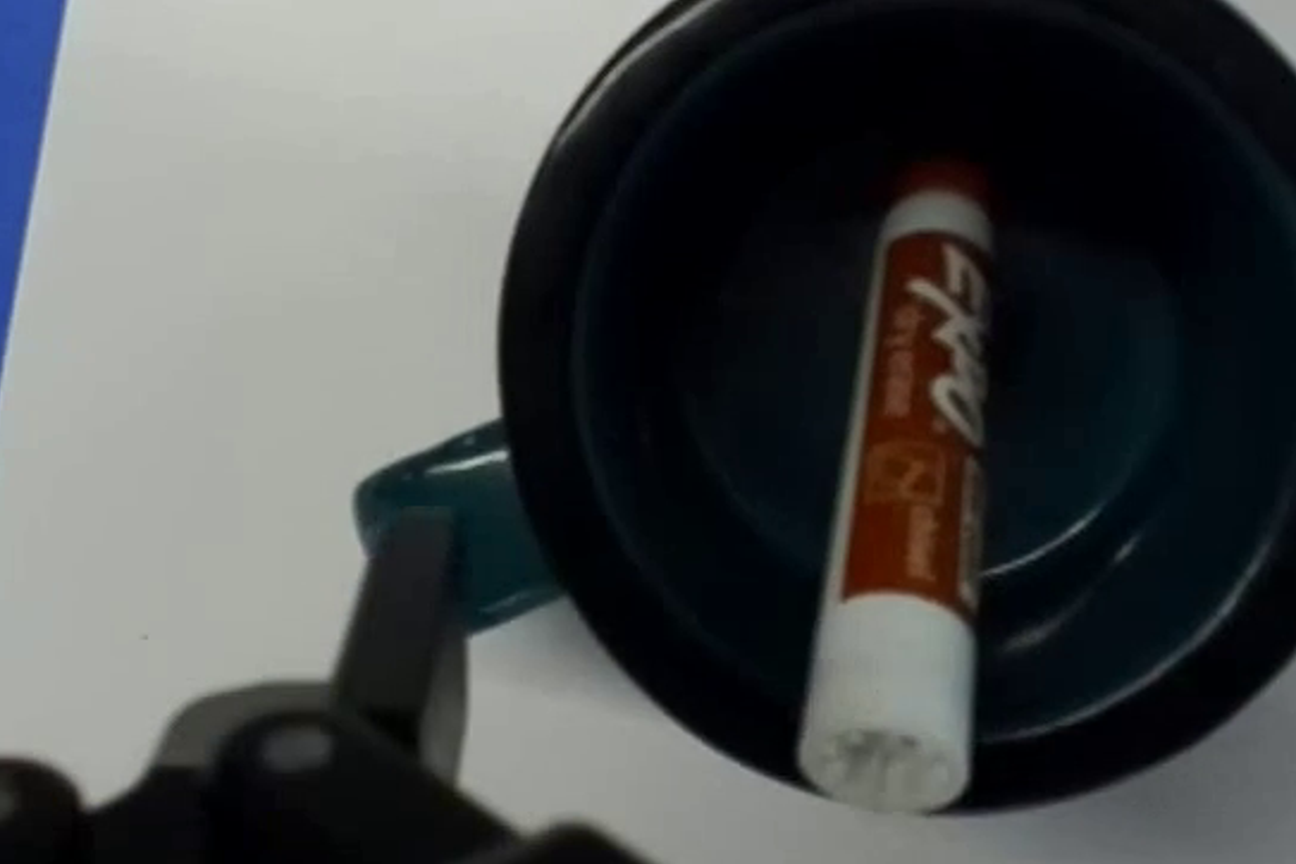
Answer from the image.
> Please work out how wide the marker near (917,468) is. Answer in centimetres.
I'd put it at 1.7 centimetres.
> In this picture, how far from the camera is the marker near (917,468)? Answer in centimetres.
Depth: 20.8 centimetres.
